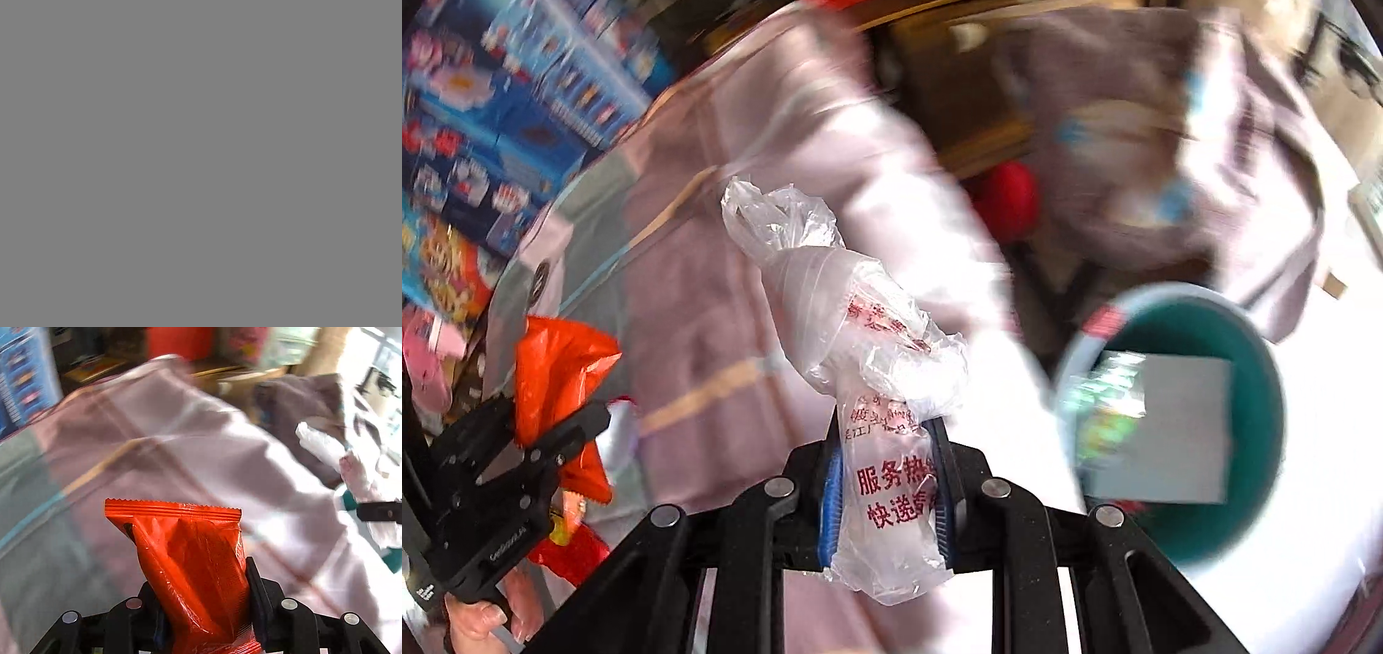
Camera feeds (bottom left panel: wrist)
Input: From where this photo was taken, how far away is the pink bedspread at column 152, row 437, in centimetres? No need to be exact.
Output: About 30 cm
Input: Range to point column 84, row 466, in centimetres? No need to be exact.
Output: About 28 cm
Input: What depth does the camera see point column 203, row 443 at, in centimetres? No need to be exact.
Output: About 28 cm
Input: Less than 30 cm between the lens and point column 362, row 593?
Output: Yes
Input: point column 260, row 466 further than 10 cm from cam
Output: Yes
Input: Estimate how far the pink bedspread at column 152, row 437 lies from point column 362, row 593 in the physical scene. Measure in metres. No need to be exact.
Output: About 0.34 m
